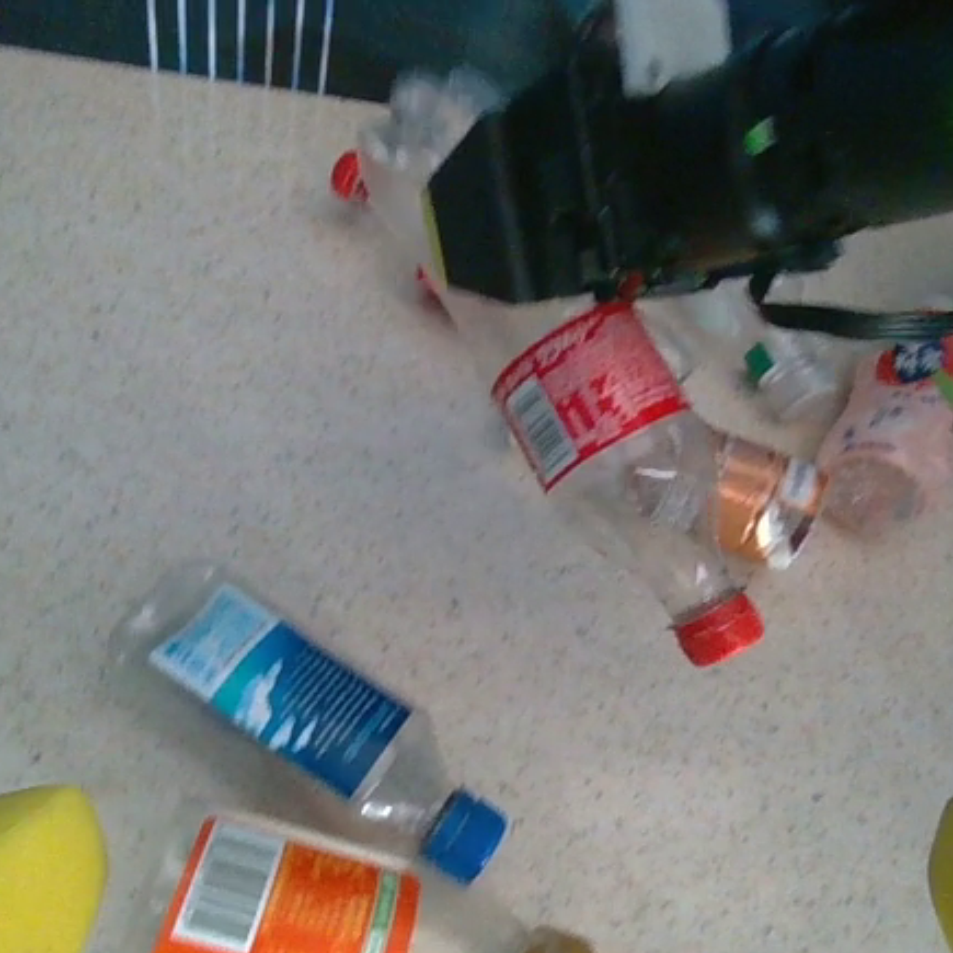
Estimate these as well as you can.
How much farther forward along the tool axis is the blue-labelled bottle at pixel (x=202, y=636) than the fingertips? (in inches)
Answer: 7.6 in
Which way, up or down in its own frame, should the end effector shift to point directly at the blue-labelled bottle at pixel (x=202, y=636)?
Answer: Down
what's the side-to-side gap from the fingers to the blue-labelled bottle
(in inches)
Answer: Left: 4.5 in
